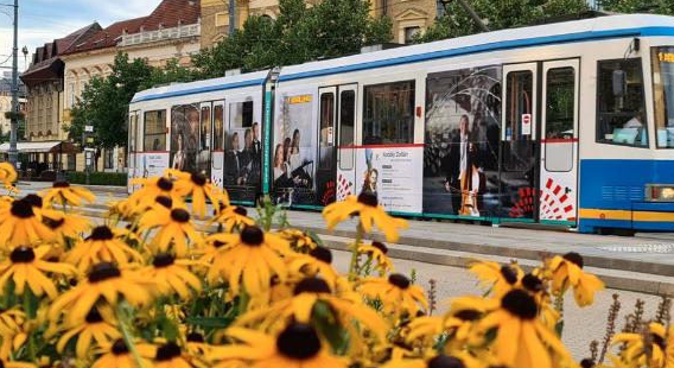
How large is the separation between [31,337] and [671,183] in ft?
43.9

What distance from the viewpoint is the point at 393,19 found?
47818 millimetres

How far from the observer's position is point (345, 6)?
3761cm

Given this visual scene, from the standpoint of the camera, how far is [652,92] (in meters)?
13.9

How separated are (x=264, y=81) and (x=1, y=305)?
2026cm

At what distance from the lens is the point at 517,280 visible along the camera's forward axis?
192 centimetres

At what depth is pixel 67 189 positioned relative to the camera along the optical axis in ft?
10.2

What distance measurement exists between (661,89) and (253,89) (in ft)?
37.5

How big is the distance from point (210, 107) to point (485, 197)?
1034 cm

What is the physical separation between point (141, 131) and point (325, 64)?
31.3ft

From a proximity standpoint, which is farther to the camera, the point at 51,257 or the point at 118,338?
the point at 51,257

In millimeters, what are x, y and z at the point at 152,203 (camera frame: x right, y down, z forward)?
(-500, 53, 2449)

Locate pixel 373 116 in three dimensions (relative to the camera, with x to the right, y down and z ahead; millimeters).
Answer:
(773, -1429, 18887)

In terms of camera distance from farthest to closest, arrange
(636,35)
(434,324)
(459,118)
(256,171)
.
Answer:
(256,171)
(459,118)
(636,35)
(434,324)

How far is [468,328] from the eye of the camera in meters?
1.52

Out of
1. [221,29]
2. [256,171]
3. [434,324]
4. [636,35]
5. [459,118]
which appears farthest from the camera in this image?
[221,29]

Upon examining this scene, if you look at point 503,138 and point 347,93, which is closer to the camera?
point 503,138

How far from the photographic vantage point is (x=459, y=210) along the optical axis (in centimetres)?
1717

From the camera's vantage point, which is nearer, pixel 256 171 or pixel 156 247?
pixel 156 247

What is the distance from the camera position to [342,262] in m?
11.2

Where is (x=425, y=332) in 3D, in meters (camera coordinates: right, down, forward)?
(0.16, 0.27, 1.61)

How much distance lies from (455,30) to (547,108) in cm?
1582

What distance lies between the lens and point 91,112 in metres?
53.7
